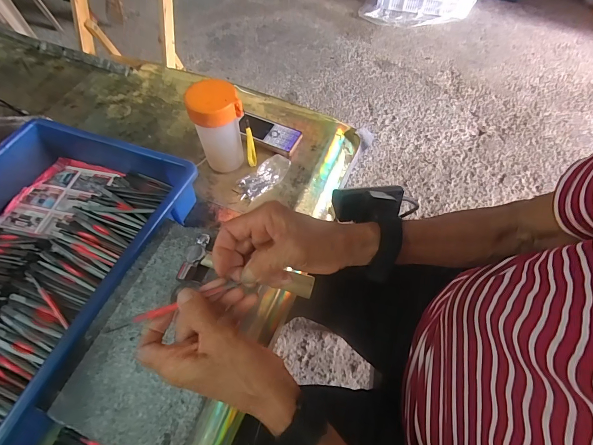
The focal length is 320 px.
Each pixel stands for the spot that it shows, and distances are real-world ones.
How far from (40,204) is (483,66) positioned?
1.87m

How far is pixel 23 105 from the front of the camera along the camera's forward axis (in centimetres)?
59.9

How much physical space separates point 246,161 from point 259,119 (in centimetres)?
9.4

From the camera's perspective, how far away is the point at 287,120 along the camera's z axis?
599mm

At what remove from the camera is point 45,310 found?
371 mm

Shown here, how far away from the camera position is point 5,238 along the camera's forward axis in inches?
17.24

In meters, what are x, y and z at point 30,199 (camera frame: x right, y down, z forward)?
(-0.403, -0.035, 0.487)

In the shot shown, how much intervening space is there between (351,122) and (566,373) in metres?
1.33

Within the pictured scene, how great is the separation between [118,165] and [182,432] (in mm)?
390

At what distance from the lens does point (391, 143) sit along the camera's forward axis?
4.334 ft

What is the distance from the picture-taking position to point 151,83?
64.6 cm

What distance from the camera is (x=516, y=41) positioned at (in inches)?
66.37

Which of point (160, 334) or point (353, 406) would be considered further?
point (353, 406)

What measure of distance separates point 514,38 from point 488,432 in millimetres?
2116

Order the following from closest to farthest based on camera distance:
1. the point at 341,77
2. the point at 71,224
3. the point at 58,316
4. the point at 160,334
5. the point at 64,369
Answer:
the point at 160,334 → the point at 64,369 → the point at 58,316 → the point at 71,224 → the point at 341,77

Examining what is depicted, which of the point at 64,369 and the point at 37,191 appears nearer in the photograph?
the point at 64,369

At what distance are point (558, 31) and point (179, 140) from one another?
7.113 ft

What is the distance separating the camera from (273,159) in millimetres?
536

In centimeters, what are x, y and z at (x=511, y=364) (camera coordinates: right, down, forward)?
(15.2, 10.0, 22.7)

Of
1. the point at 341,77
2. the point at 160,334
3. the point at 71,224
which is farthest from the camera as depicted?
the point at 341,77

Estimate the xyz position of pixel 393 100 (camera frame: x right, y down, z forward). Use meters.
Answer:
(0.441, -0.554, 1.461)

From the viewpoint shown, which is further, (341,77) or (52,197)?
(341,77)

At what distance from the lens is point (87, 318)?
1.135ft
